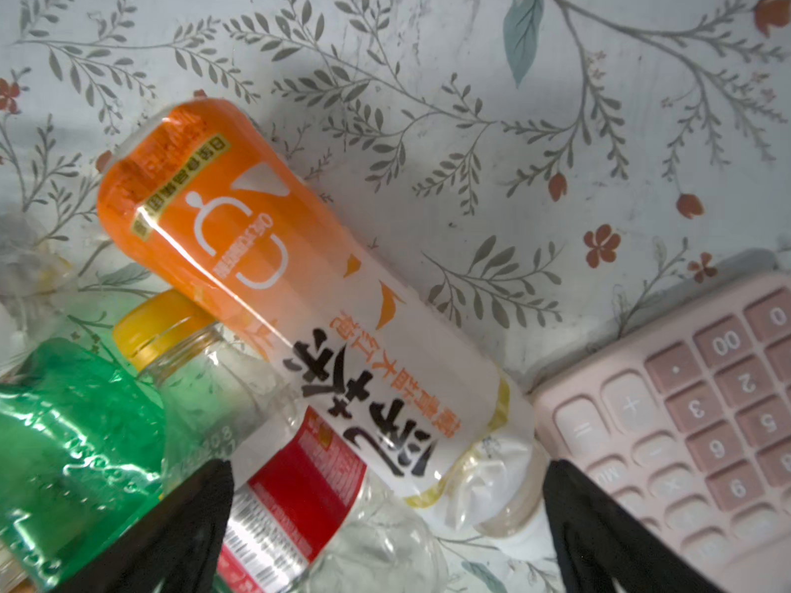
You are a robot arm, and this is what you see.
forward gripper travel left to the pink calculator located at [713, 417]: 1.4 inches
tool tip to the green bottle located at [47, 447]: 5.1 inches
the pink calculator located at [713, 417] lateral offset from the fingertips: Right: 5.2 inches
